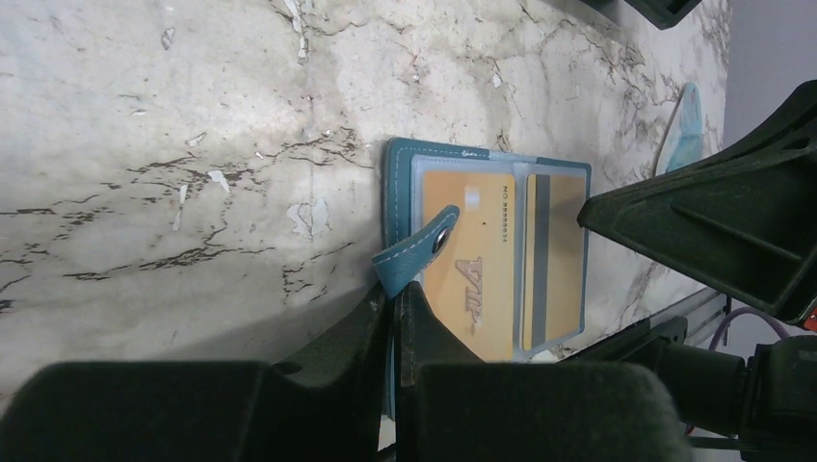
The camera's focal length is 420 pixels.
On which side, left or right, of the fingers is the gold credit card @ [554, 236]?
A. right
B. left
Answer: A
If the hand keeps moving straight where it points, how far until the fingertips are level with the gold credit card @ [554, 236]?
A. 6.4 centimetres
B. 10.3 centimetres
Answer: A
